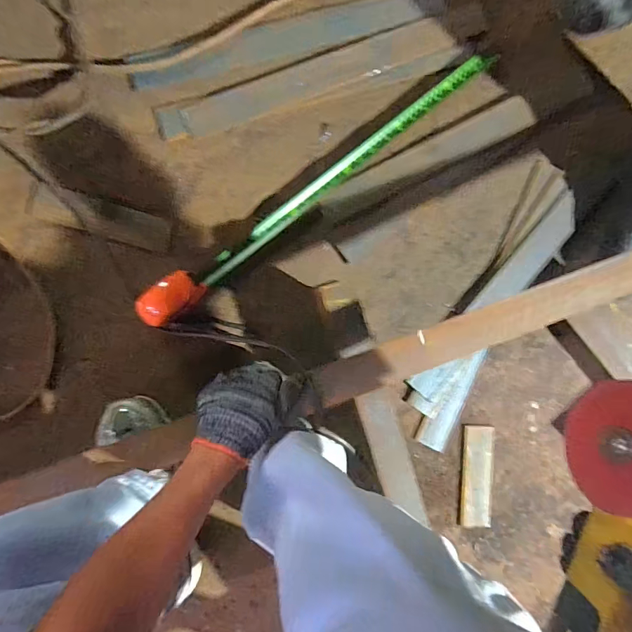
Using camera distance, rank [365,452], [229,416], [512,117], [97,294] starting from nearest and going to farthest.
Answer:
[229,416] < [365,452] < [97,294] < [512,117]

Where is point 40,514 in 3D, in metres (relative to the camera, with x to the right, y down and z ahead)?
(-0.257, 0.185, 0.391)

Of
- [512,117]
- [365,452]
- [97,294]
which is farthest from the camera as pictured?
[512,117]

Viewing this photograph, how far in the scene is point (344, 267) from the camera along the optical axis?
2.073 ft

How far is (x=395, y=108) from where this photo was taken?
2.082 ft

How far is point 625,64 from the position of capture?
2.427 feet

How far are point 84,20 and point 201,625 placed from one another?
860 mm

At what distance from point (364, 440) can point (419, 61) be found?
1.826 feet

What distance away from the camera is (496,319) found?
1.679 ft

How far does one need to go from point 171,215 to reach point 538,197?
565 millimetres

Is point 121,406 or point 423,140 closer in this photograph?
point 121,406

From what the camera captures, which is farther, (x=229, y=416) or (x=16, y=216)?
(x=16, y=216)

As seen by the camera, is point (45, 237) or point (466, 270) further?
point (466, 270)

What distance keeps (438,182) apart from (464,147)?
0.223 ft

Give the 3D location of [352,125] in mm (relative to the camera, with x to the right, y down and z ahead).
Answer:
(54, -284, 625)

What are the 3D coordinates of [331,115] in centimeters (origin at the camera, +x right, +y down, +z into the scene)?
(2.3, -29.8, 62.3)

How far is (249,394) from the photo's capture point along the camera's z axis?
1.474ft

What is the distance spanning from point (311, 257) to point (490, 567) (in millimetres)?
564

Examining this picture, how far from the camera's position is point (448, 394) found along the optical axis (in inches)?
25.65

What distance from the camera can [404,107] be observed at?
636 mm

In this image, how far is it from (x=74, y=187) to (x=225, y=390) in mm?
368

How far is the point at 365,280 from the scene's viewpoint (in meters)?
0.638

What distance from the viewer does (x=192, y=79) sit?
60.0 centimetres
